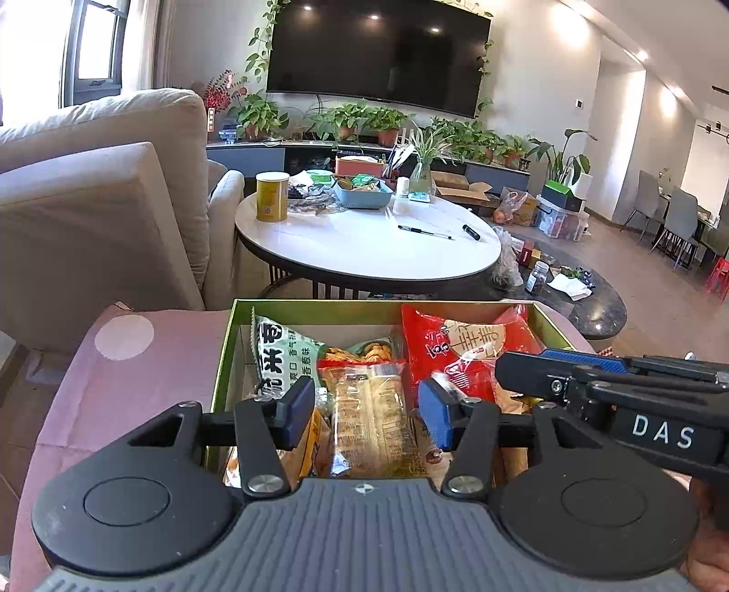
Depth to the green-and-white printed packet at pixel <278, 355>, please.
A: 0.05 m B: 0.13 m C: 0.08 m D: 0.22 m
D
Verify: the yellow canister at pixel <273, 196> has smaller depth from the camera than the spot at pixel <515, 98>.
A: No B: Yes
B
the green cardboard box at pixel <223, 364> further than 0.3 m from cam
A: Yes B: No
B
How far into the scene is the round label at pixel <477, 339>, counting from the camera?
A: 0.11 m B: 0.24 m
B
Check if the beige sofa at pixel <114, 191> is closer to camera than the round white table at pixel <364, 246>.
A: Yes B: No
A
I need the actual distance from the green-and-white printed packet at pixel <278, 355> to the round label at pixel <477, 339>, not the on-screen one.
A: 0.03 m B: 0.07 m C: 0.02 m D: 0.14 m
D
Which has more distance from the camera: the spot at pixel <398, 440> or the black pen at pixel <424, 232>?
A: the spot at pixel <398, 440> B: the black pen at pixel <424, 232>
B
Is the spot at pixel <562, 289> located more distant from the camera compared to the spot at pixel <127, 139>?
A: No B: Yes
B
